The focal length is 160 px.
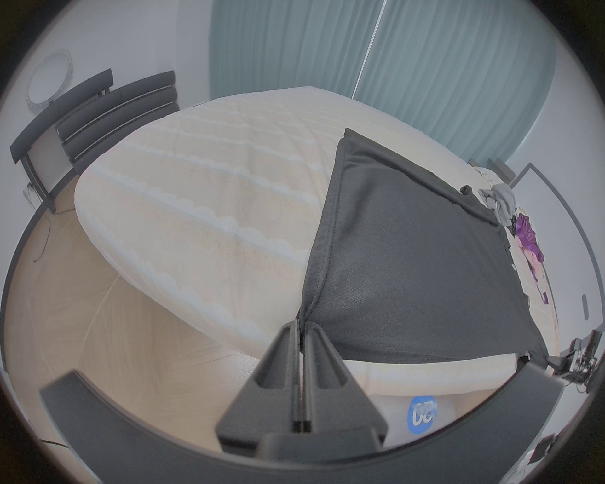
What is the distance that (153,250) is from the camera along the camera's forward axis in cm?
12.5

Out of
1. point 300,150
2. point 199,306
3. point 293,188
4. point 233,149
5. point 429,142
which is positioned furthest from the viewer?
point 429,142

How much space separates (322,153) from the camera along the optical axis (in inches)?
10.28

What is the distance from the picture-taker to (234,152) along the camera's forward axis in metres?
0.220

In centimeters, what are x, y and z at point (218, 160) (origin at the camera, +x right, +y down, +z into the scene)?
(-11.8, -11.5, 20.1)

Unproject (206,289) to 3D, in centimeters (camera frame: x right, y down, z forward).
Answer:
(-8.0, 3.9, 12.1)

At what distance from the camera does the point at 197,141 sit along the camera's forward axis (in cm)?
22.6

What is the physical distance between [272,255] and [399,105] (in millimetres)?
1710

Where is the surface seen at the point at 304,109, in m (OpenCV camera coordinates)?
(0.008, -0.412, 0.423)

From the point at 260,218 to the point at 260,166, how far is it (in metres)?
0.095

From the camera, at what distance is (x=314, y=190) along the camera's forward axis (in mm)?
202

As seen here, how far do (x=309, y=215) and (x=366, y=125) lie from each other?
1.693ft

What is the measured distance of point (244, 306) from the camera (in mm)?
121

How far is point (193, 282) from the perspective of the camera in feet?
0.398

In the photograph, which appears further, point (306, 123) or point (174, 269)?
point (306, 123)

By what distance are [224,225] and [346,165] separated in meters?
0.196

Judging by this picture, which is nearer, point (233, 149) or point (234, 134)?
point (233, 149)

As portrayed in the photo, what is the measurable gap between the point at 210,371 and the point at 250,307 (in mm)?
471

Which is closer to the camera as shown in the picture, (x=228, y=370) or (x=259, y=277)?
(x=259, y=277)

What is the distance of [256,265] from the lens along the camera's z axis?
0.137 m

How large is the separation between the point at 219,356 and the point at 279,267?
47.5 centimetres

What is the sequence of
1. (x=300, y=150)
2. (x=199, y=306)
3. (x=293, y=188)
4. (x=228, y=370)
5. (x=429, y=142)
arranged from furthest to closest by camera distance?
(x=429, y=142), (x=228, y=370), (x=300, y=150), (x=293, y=188), (x=199, y=306)

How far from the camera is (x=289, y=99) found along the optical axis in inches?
19.38
